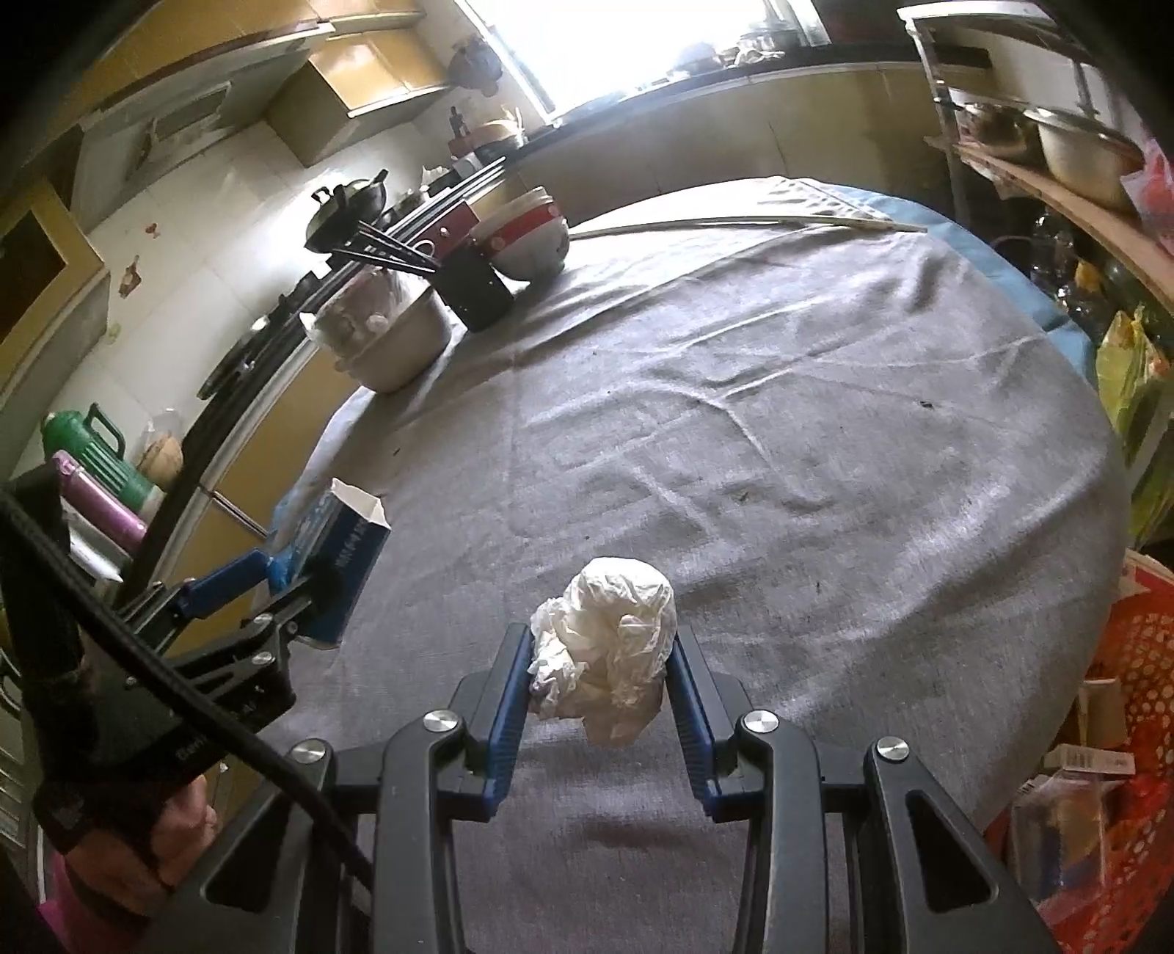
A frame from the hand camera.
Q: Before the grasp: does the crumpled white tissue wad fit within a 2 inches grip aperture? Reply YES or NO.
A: YES
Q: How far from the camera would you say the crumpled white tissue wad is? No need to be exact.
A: I'd estimate 4 inches.
